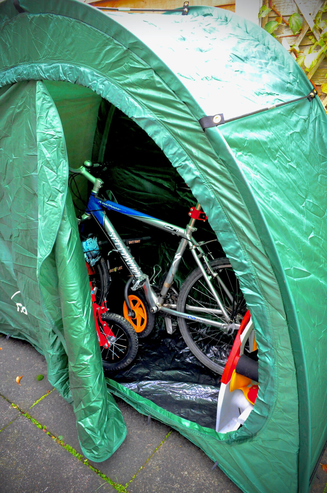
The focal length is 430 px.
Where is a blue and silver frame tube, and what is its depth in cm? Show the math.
Position in the image: (122, 250)
Edges: (90, 196), (157, 310)
Span in pixels = √((157 − 90)² + (310 − 196)²) = 132 px
Actual span ≈ 60.2 cm
Depth = focal length × actual span / span in pixels = 430 × 60.2 / 132 = 196.1 cm
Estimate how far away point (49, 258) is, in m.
1.51
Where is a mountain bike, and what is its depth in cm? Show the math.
Position in the image: (197, 294)
Edges: (70, 170), (232, 343)
Span in pixels = √((232 − 70)² + (343 − 170)²) = 237 px
Actual span ≈ 108.9 cm
Depth = focal length × actual span / span in pixels = 430 × 108.9 / 237 = 197.6 cm
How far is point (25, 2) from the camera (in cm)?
140.7
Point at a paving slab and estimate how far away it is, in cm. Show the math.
Position in the image: (125, 453)
Edges: (30, 410), (152, 452)
Span in pixels = √((152 − 30)² + (452 − 410)²) = 129 px
Actual span ≈ 50.6 cm
Depth = focal length × actual span / span in pixels = 430 × 50.6 / 129 = 168.7 cm
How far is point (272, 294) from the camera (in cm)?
126.5
